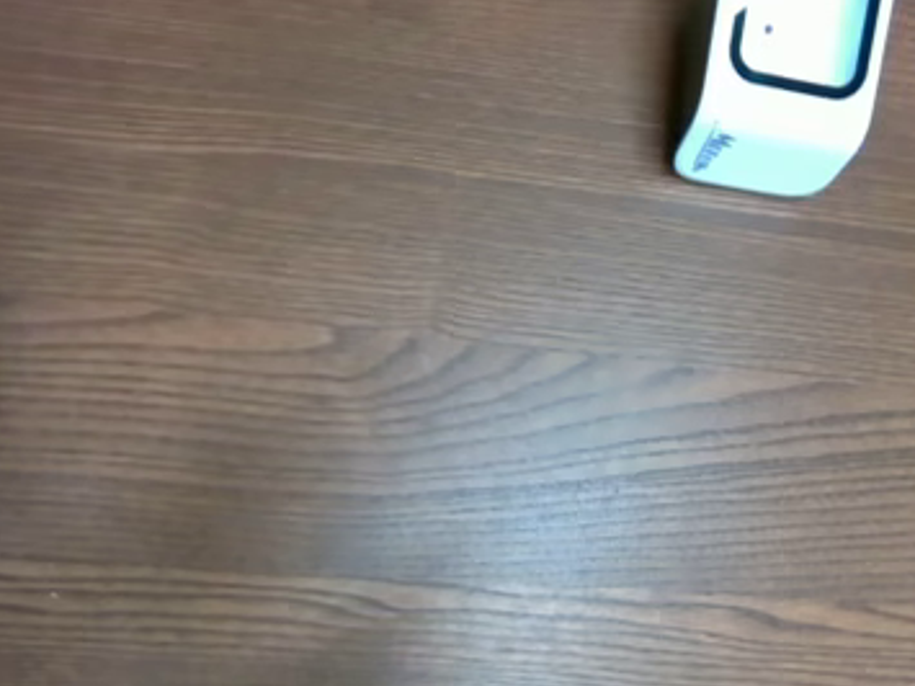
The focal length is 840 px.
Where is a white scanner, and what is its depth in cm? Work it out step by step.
Position in the image: (784, 65)
Edges: (691, 66), (874, 97)
Span in pixels = sqrt((874 - 691)**2 + (97 - 66)**2) = 186 px
Physical span ~ 9.3 cm
Depth = focal length * physical span / span in pixels = 840 * 9.3 / 186 = 42.0 cm
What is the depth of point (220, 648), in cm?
38.8
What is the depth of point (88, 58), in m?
0.415
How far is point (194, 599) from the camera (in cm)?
38.9
